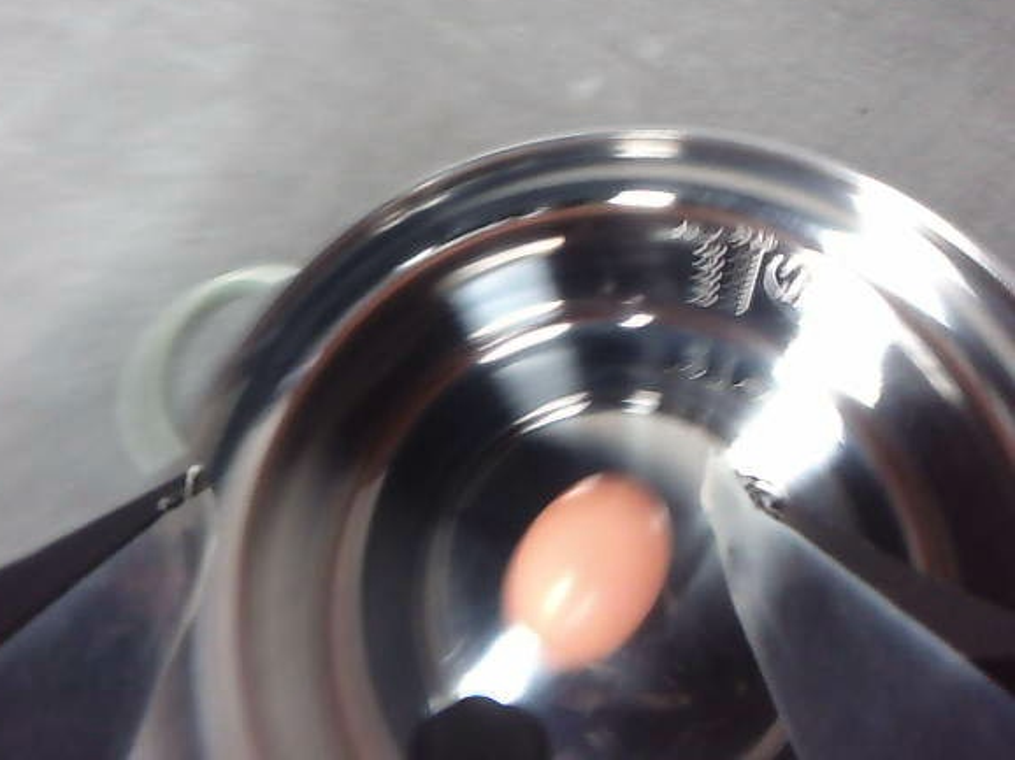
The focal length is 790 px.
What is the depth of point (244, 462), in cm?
24.1
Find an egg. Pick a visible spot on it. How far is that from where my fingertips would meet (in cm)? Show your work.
Where the fingertips would meet: at (466, 488), depth ≈ 13.4 cm
Egg: at (589, 564), depth ≈ 23.1 cm
Ahead = object depth - fingertip depth = 23.1 - 13.4 = 9.7 cm
Right of the fingertips ≈ 3.6 cm
Down from the fingertips ≈ 4.1 cm
Straight-line distance = √(ahead² + right² + down²) = √(9.7² + 3.6² + 4.1²) = 11.1 cm
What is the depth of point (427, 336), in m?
0.270
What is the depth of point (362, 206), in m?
0.409
